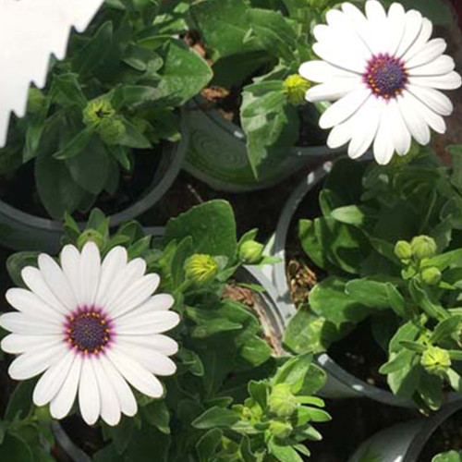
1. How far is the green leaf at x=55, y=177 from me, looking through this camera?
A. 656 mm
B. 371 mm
A.
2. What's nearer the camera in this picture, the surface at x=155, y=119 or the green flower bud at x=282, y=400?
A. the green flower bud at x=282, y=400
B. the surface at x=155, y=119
A.
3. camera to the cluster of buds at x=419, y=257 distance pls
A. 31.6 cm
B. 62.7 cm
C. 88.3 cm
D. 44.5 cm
B.
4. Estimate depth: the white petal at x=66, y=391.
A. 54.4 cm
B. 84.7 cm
A.
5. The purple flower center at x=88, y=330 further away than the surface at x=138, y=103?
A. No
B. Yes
A.
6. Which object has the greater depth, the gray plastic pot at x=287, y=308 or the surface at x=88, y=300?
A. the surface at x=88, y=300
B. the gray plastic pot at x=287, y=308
B.
